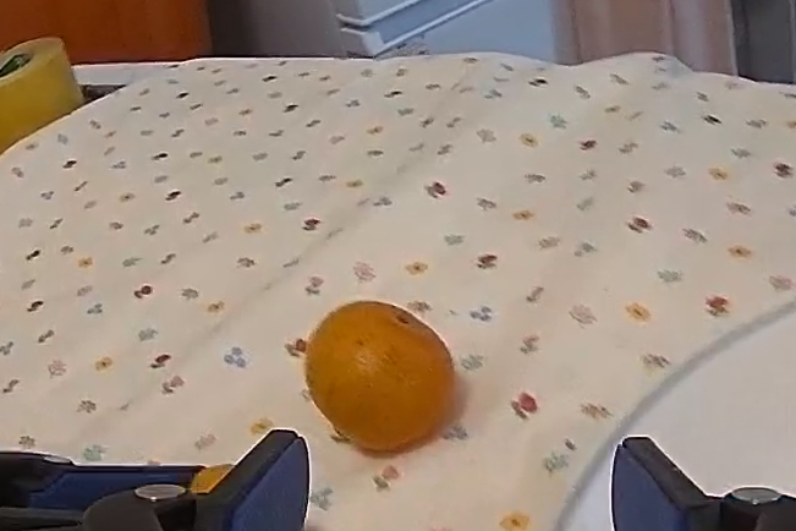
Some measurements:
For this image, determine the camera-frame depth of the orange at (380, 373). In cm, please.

~24.5 cm

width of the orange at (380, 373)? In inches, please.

~1.8 in

